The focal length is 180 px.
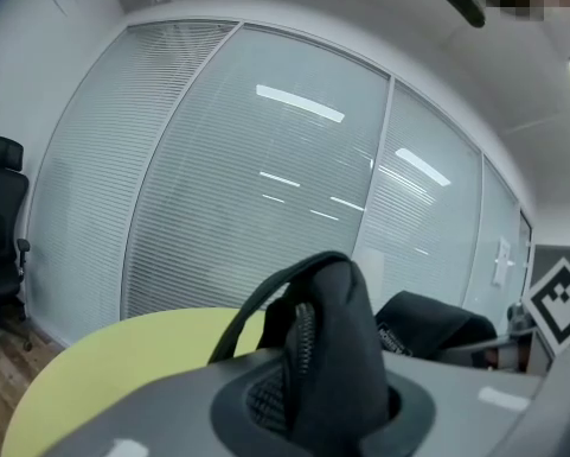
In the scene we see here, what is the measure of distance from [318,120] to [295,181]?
380mm

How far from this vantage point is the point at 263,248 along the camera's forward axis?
81.0cm

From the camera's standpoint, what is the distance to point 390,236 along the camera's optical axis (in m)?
0.892

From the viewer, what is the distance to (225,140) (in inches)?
32.80

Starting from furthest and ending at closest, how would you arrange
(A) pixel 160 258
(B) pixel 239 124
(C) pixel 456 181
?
(C) pixel 456 181 > (B) pixel 239 124 > (A) pixel 160 258

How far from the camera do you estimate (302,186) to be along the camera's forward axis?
855 millimetres

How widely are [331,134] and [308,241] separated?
586mm

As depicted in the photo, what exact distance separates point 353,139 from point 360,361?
1076 millimetres

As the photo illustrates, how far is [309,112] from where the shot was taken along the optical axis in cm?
89.6

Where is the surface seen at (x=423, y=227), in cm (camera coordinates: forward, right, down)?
(93.0, 86.6, -3.0)

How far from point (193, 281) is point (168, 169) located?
0.541 meters

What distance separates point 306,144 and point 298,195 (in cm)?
27.6

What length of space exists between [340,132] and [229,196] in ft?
2.211

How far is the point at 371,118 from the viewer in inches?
37.05

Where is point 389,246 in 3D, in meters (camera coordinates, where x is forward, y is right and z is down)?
(0.887, 0.579, 0.089)

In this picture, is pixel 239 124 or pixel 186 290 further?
pixel 239 124

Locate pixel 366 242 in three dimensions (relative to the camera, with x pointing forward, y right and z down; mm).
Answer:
(868, 426, 69)

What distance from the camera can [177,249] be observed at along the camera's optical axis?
76.7 cm

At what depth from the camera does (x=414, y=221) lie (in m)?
0.922

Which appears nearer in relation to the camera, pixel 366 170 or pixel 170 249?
pixel 170 249

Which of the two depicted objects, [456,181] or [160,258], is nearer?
[160,258]

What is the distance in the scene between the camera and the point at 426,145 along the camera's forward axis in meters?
0.989

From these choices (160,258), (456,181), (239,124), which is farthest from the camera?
(456,181)
